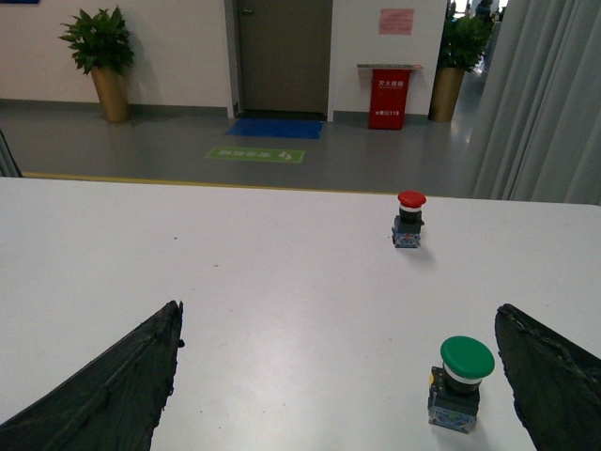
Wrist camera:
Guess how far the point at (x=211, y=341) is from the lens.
about 0.376 metres
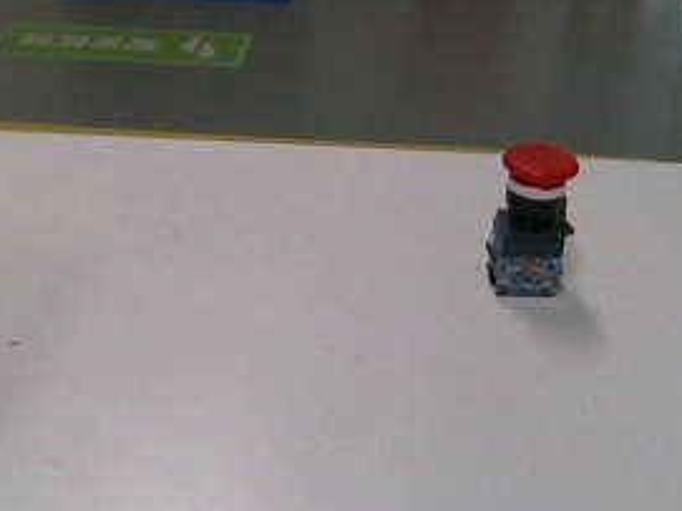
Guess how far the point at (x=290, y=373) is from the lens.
about 0.467 metres
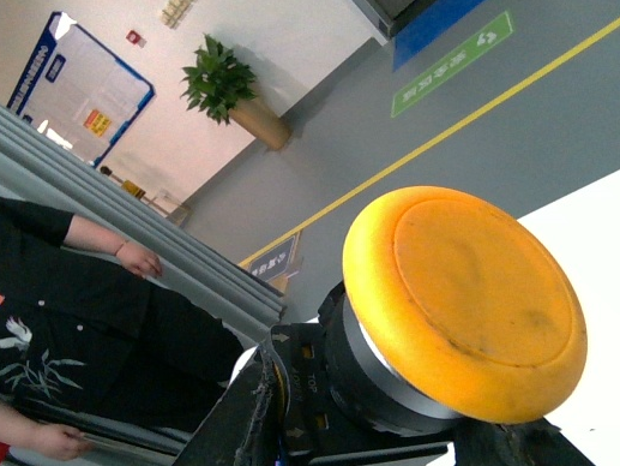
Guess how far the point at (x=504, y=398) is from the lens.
about 0.062 metres
